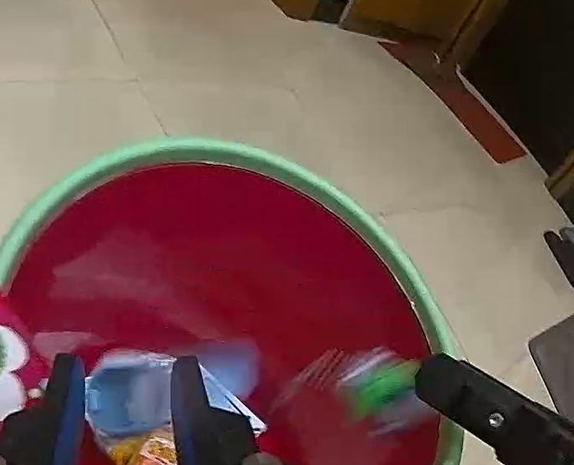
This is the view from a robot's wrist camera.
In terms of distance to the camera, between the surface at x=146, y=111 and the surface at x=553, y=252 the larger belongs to the surface at x=553, y=252.
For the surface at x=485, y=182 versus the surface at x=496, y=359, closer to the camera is the surface at x=496, y=359.
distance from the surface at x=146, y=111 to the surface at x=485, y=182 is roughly 4.1 feet
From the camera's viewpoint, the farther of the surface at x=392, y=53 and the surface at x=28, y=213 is the surface at x=392, y=53.
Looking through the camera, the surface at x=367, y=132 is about 5.2 feet away.
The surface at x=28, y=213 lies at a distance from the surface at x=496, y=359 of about 4.0 feet.
